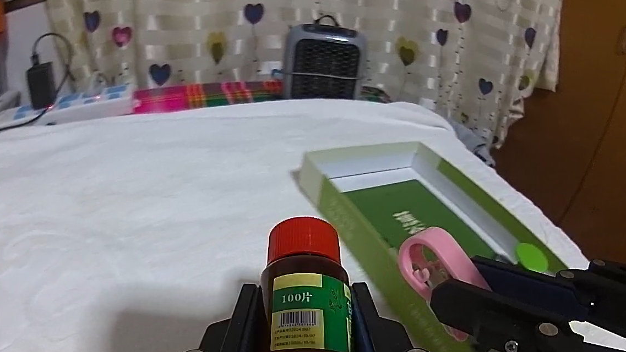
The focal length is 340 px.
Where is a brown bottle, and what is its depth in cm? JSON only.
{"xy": [306, 345], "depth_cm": 8.3}
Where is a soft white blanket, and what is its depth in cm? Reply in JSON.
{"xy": [61, 253], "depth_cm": 21.0}
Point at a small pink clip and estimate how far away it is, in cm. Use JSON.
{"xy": [453, 263], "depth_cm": 11.9}
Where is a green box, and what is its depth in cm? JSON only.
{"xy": [377, 193], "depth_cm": 31.7}
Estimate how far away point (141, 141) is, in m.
0.345
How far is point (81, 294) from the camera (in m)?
0.188
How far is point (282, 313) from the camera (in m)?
0.091
